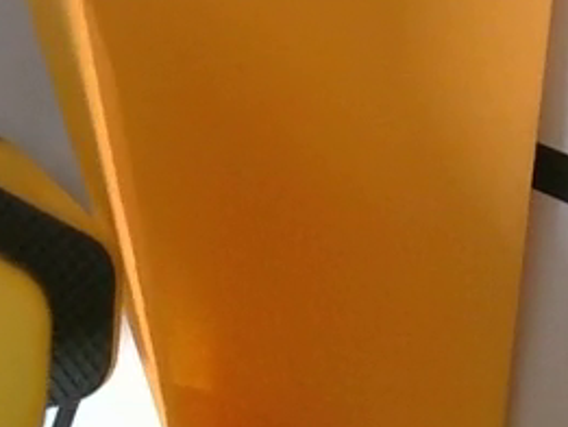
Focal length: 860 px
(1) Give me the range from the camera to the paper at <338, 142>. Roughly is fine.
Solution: 9 centimetres
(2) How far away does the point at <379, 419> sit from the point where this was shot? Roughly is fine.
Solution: 9 centimetres
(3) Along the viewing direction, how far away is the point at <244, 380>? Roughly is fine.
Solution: 10 centimetres
